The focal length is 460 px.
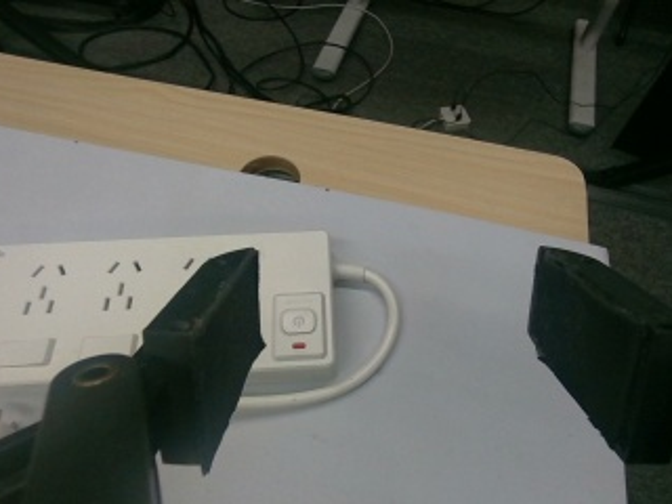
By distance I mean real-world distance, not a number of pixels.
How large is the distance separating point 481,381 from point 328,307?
3.87 inches

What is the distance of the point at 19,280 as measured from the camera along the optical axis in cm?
27.0

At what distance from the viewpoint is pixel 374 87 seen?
1327mm

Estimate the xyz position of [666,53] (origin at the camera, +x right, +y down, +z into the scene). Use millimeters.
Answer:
(1046, -628, 1391)

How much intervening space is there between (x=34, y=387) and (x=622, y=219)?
1.198 metres

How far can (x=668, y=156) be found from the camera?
0.998 metres

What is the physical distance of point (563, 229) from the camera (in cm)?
33.7

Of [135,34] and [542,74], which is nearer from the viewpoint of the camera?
[542,74]

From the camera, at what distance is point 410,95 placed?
1.309 metres

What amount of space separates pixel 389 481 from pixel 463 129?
1.145m

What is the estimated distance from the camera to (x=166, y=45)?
1426mm

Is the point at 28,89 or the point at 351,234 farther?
the point at 28,89

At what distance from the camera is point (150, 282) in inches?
10.54

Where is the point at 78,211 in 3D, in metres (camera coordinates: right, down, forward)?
(-0.180, -0.029, 0.325)

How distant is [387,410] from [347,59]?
52.14 inches

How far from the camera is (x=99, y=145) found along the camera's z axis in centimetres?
35.7

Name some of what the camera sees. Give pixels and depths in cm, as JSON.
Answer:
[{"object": "switch", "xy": [297, 316], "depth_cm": 25.2}, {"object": "white power strip", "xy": [135, 309], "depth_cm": 25.9}]

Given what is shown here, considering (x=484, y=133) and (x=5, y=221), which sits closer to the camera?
(x=5, y=221)
